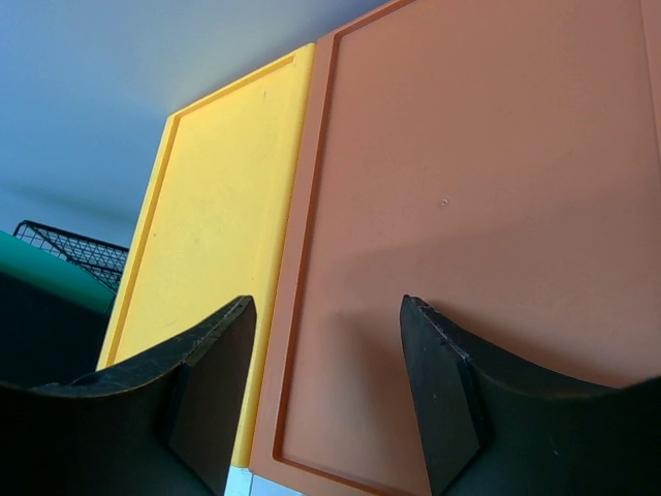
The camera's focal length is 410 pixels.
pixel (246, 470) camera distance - 188 millimeters
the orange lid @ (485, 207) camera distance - 161 millimeters
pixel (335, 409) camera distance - 174 millimeters
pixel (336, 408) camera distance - 174 millimeters
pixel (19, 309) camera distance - 444 millimeters
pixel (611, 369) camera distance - 121 millimeters
